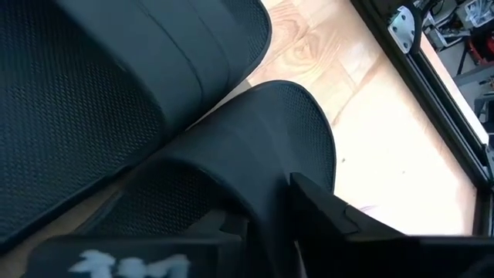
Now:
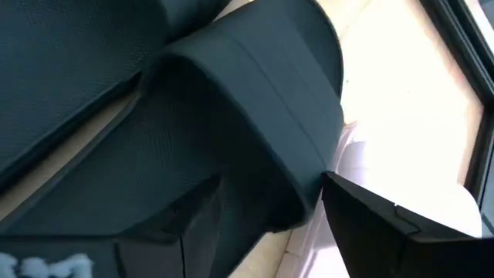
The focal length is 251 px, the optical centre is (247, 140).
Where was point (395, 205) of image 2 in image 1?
on the gripper
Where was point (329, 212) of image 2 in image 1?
on the gripper
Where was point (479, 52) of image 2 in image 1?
[467, 137]
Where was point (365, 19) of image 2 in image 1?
[361, 100]
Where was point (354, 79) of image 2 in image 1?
[351, 157]
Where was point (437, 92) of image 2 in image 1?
[431, 172]
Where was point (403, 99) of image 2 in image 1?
[399, 178]
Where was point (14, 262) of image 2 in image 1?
on the gripper
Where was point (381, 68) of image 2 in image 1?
[377, 147]
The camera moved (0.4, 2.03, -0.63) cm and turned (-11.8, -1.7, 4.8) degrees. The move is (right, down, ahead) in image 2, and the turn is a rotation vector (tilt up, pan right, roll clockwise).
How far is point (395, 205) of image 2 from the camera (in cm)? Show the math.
In image 1: it moves with the camera, so can't triangulate
Depth ≈ 7.4 cm
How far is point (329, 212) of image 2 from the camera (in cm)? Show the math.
In image 1: it moves with the camera, so can't triangulate
Depth ≈ 9.6 cm
